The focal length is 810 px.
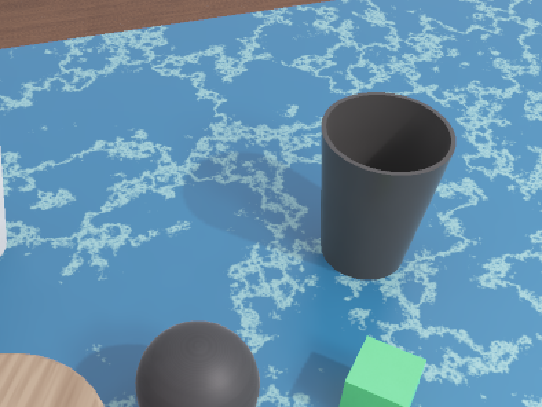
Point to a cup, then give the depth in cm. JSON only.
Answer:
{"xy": [370, 198], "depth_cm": 48.2}

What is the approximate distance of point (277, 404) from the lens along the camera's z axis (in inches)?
18.37

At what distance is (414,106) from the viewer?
520 millimetres

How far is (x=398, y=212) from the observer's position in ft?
1.611

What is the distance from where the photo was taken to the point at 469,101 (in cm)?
70.5

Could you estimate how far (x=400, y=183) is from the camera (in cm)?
47.0

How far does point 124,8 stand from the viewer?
100.91 inches

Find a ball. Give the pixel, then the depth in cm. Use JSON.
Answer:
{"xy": [197, 384], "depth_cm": 40.1}

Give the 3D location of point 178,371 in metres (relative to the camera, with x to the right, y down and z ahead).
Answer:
(-0.046, 0.084, 0.403)

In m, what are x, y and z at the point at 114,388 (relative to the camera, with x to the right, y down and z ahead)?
(-0.090, 0.107, 0.465)

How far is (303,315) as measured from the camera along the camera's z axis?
517 millimetres

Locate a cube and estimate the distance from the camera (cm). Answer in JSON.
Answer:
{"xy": [380, 388], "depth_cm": 43.9}

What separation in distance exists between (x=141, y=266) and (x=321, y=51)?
12.08 inches

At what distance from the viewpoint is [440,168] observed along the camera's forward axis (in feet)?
1.564
